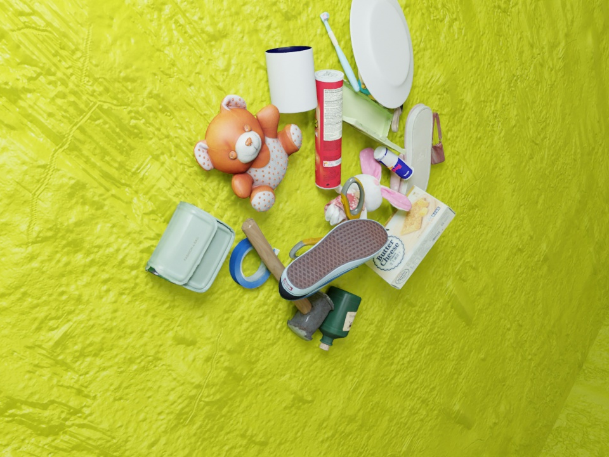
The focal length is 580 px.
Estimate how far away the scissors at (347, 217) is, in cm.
112.0
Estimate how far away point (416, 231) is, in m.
1.242
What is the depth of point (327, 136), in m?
1.042
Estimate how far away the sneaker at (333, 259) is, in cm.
108.6
